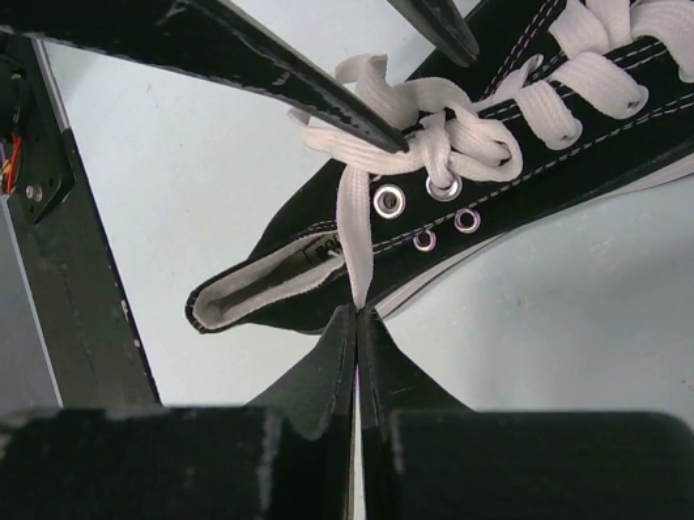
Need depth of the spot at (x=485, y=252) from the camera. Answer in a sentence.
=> The range from the camera to the spot at (x=485, y=252) is 20.1 centimetres.
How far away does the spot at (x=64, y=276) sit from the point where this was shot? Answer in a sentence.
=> Along the camera's viewing axis, the spot at (x=64, y=276) is 39.9 centimetres out.
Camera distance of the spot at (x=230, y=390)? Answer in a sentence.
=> The camera is separated from the spot at (x=230, y=390) by 29.7 centimetres.
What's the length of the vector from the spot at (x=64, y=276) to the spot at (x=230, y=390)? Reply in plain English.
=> Straight-line distance, the spot at (x=64, y=276) to the spot at (x=230, y=390): 19.3 centimetres.
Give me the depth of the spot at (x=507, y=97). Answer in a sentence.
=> By my estimate, the spot at (x=507, y=97) is 13.2 centimetres from the camera.
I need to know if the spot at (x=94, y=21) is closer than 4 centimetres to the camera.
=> No
